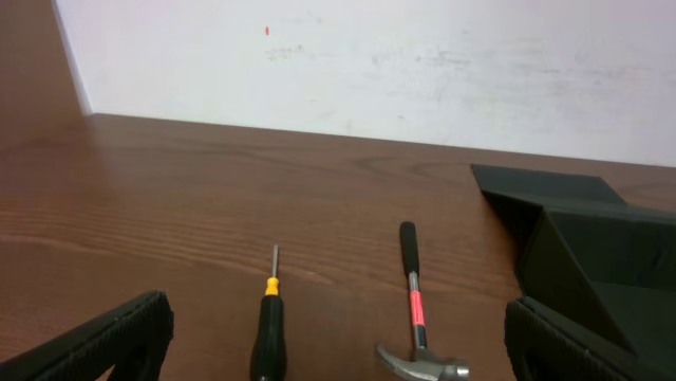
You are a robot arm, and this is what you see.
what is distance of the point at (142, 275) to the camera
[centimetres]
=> approx. 32.5 centimetres
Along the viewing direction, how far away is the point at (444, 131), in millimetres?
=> approx. 591 millimetres
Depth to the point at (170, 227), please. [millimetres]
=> approx. 388 millimetres
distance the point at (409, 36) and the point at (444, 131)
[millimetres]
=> approx. 168 millimetres
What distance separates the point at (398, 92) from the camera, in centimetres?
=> approx. 56.8 centimetres
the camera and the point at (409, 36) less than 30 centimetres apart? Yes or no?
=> no
